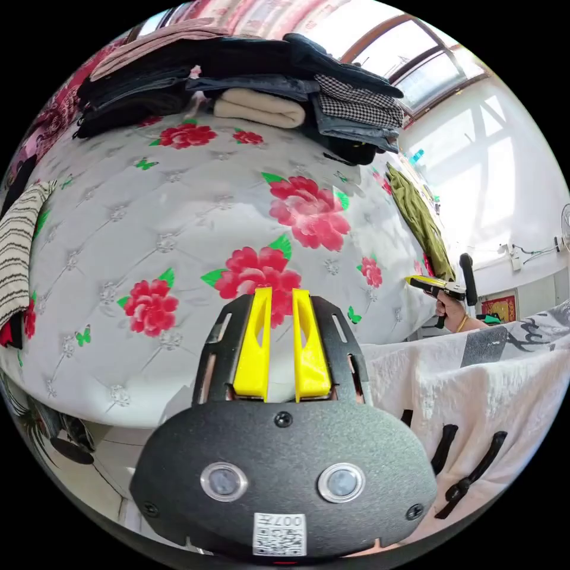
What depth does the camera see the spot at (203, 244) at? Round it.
8 inches
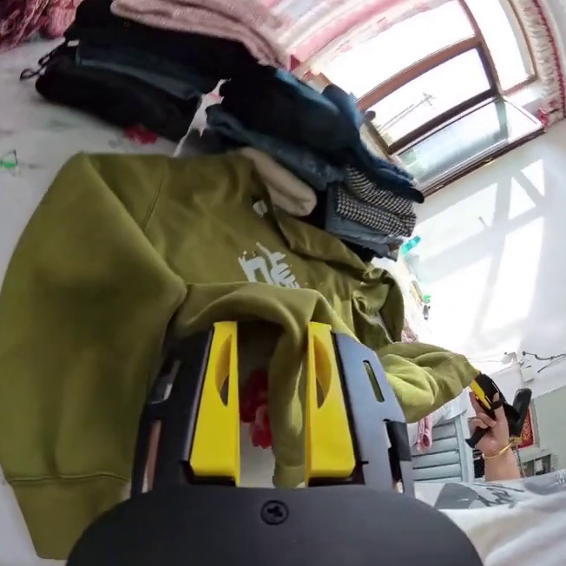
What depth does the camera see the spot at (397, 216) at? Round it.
24 inches
